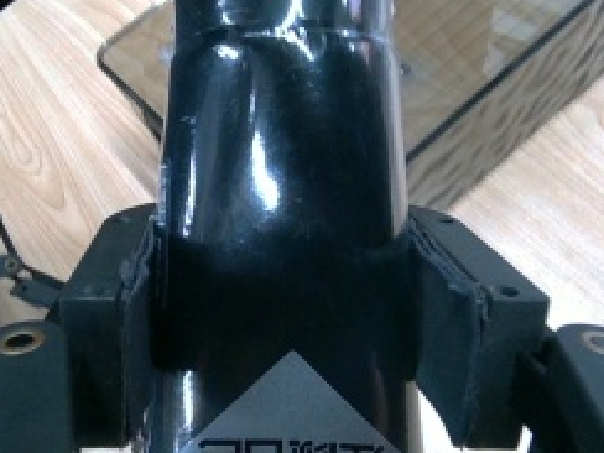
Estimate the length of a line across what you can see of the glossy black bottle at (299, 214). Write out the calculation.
Physical size: about 4.0 cm
Edges: (159, 214), (404, 214)
Size in the image = 404 - 159 = 245 px
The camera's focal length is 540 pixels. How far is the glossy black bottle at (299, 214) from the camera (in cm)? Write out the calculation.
Depth = focal length * physical size / size in the image = 540 * 4.0 / 245 = 8.8 cm
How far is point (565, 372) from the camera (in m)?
0.064
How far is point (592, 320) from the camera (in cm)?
21.6
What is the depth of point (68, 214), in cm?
32.5
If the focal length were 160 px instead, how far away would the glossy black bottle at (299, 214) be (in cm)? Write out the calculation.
Depth = focal length * physical size / size in the image = 160 * 4.0 / 245 = 2.6 cm
